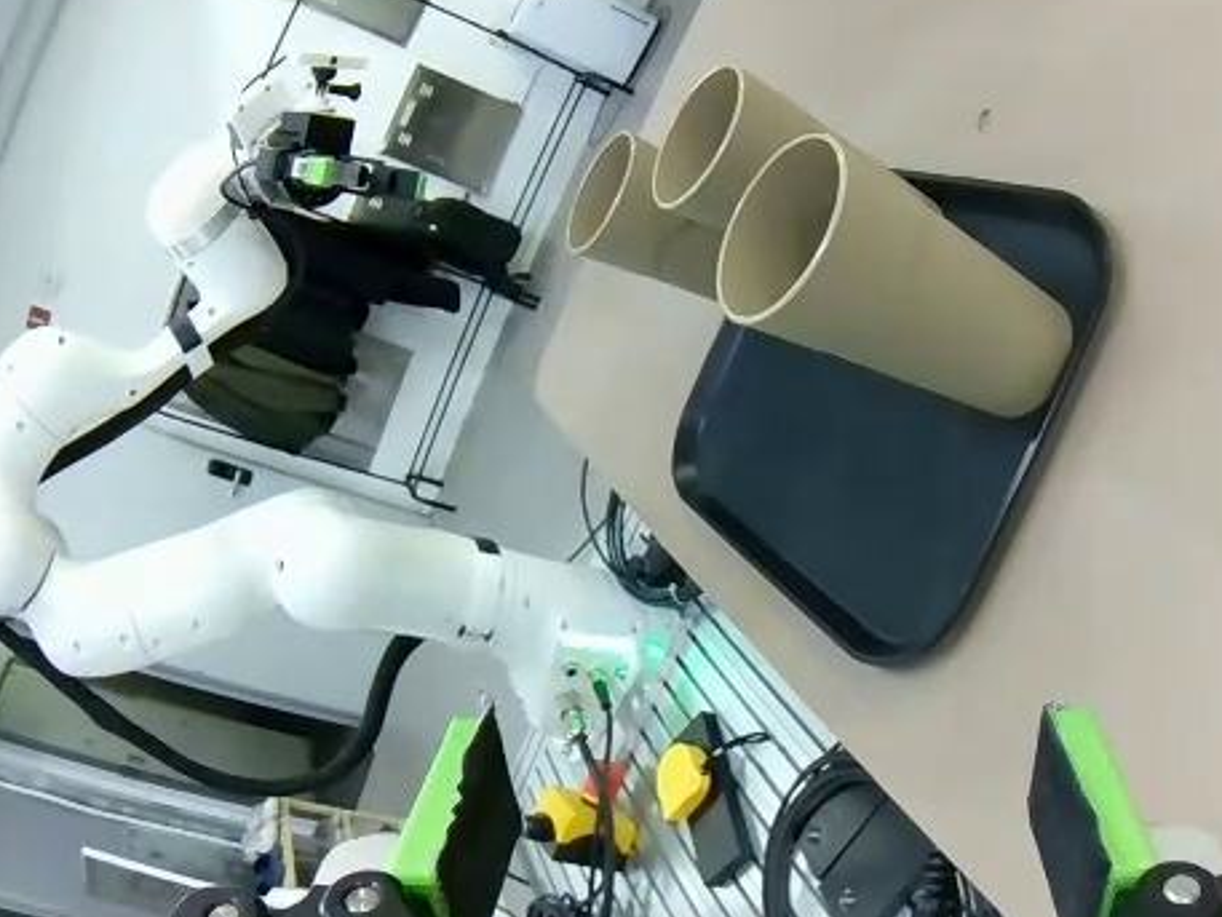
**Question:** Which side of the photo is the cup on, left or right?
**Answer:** Right

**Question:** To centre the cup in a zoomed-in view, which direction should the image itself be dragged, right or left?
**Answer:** Left

